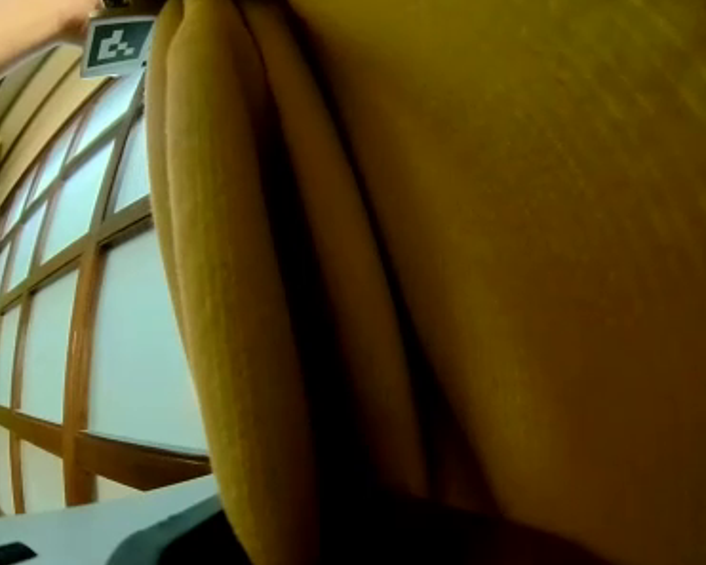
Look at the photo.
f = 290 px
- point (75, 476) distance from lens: 18.4 cm
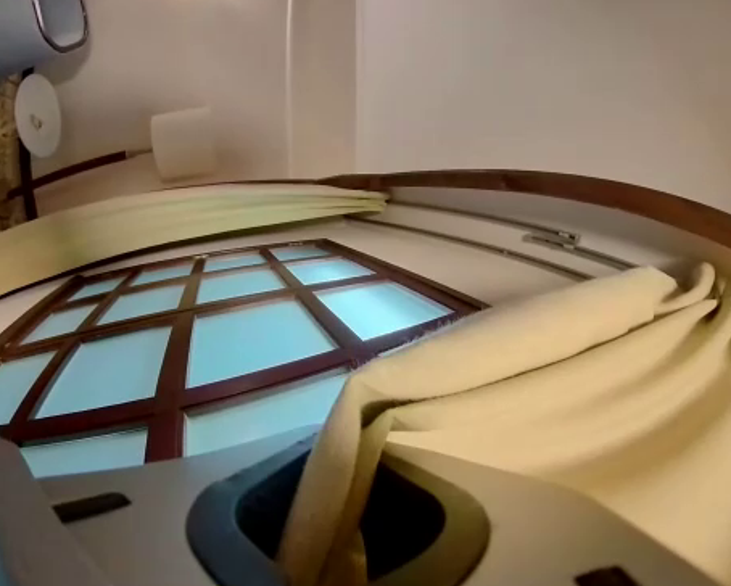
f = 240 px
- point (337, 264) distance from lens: 79.2 cm
